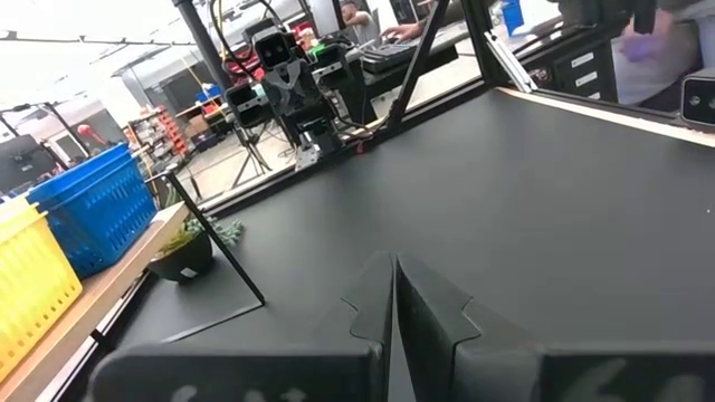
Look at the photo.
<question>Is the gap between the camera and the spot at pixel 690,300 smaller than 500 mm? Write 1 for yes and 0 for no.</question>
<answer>1</answer>
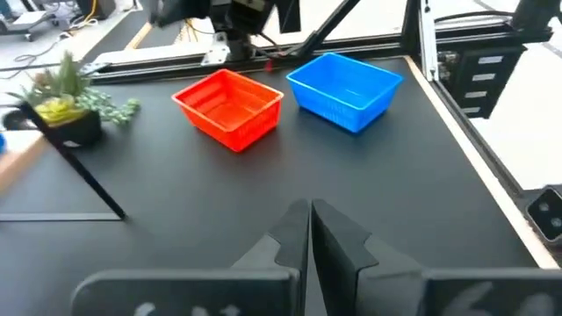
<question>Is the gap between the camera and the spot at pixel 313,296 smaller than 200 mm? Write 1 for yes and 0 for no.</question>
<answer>0</answer>
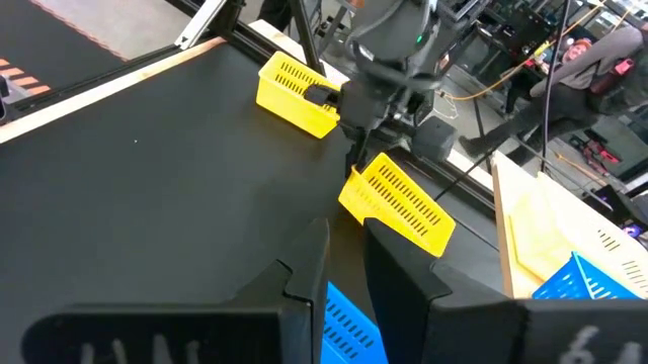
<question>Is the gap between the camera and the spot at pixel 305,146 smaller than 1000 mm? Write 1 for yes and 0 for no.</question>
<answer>1</answer>
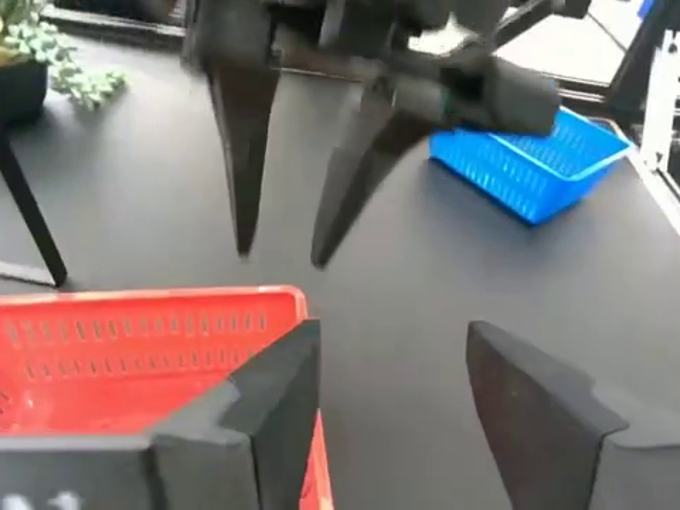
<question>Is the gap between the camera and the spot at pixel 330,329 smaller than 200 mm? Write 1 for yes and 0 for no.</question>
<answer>0</answer>
